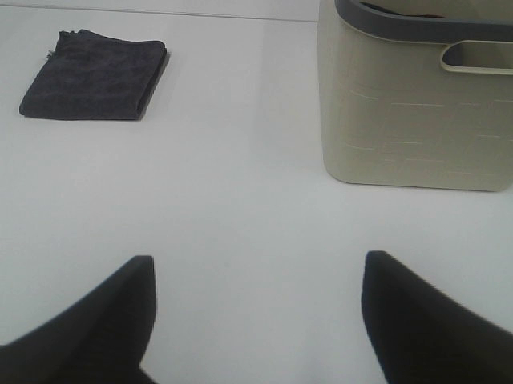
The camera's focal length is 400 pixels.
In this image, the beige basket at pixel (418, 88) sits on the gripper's right.
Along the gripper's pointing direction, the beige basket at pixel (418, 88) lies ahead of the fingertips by 25 centimetres.
